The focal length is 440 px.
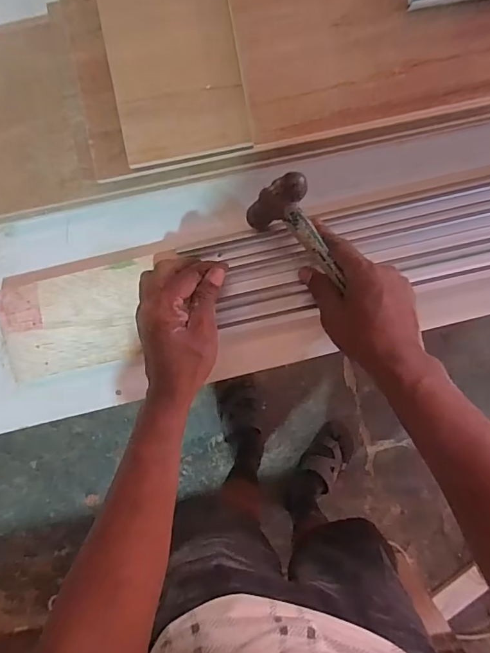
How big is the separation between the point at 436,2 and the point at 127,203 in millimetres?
332

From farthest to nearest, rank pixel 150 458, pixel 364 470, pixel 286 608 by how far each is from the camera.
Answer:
pixel 364 470 > pixel 286 608 > pixel 150 458

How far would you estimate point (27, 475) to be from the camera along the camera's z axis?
1.293m

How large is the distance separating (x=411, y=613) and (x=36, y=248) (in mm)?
692

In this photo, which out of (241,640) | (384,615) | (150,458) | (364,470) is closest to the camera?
(150,458)

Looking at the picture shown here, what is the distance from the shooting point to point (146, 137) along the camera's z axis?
0.412 m

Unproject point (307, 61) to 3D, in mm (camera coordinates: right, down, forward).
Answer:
(54, -231, 403)

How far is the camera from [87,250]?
0.488 metres

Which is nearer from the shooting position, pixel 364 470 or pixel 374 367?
pixel 374 367

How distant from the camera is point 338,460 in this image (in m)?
1.226

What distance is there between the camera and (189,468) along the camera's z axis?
126.6cm

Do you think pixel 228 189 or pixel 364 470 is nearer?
pixel 228 189

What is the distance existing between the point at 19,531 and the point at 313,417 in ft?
3.140

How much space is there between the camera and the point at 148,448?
365 mm

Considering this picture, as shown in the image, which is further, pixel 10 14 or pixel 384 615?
pixel 384 615

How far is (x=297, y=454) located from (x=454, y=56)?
3.486ft

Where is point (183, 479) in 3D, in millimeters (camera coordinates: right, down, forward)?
(-181, 451, 1265)

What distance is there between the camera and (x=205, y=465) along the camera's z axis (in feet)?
4.168

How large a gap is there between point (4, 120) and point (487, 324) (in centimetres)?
125.1

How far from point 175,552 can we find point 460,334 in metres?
1.003

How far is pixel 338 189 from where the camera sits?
0.514 m

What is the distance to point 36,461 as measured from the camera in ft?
4.177

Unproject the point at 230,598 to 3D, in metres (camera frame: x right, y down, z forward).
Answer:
(-0.018, 0.338, 0.530)
